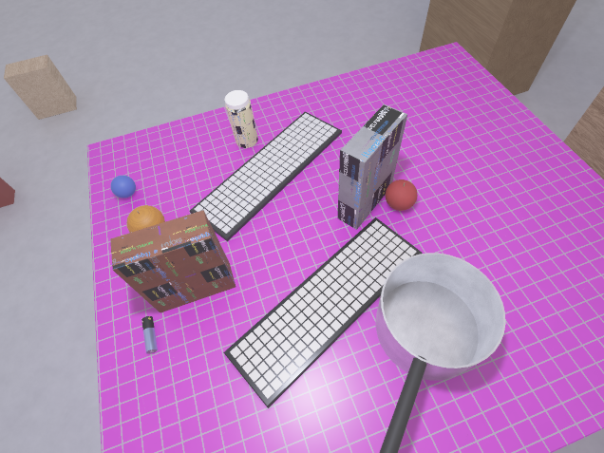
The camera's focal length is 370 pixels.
Of the keyboard near (x=266, y=174) and the battery near (x=149, y=334), the one with the larger depth is the keyboard.
The depth of the ball near (x=122, y=186) is 89.3 cm.
In the depth comparison of the box near (x=368, y=164) and the point at (x=357, y=122), the closer one is the box near (x=368, y=164).
The distance from the camera to the point at (x=263, y=109) is 108.5 cm.
